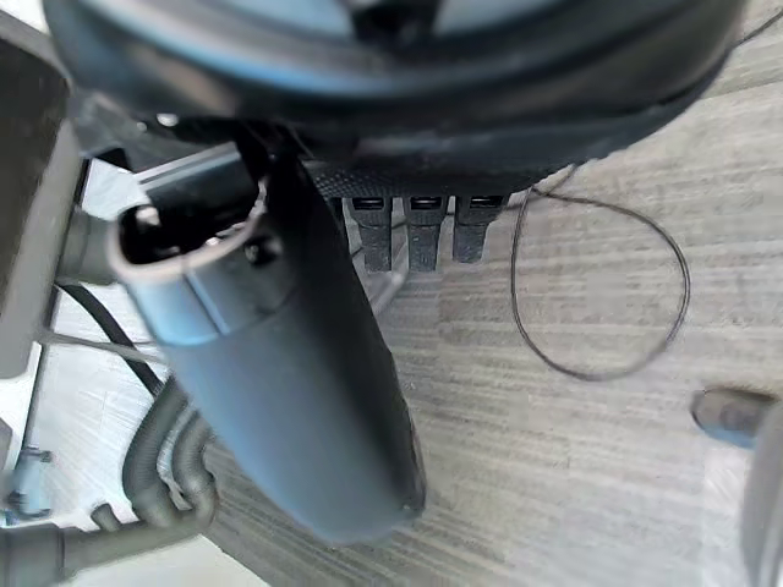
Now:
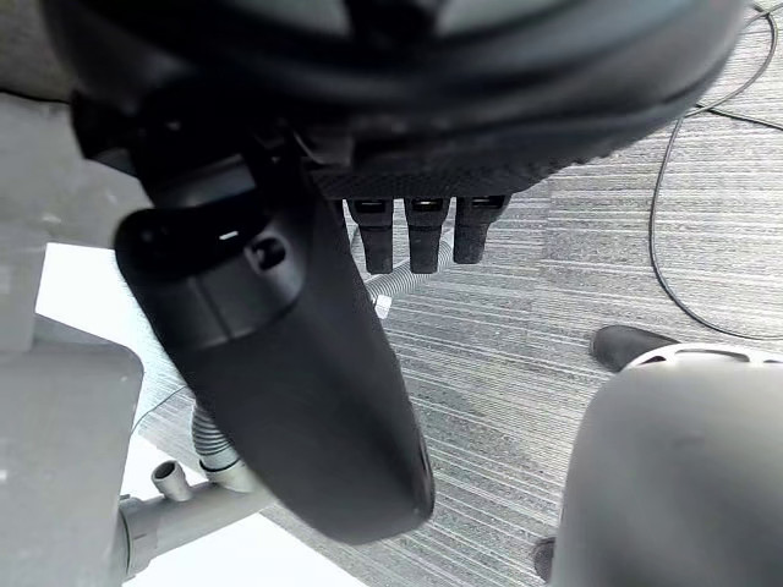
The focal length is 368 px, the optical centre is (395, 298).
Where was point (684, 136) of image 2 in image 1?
[529, 216]
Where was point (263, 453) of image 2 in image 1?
on the gripper
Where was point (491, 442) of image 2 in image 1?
hidden
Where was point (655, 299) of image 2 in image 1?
[521, 349]
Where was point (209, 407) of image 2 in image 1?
on the gripper
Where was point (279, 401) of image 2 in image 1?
on the gripper
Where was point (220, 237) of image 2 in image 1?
on the gripper
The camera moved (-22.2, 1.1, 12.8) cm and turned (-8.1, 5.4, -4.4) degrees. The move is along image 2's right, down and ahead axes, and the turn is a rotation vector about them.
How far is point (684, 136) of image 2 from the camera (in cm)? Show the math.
In image 1: (529, 216)
Lens distortion: small
With the camera's turn undone = (529, 216) rotated by (8.1, -5.4, 4.4) degrees = (503, 172)
Shift in x = 503 − 684 = -181 px
Pixels from centre = 503 − 395 = 108 px
Depth = (focal length × move right − pixels from centre × move ahead) / shift = (368 × (-22.2) − 108 × 12.8) / (-181) = (-8169.6 − 1382.4) / (-181) = -9552 / (-181) = 52.8 cm
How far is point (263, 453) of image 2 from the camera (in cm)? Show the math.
In image 1: it moves with the camera, so can't triangulate
Depth by eye ≈ 6.0 cm
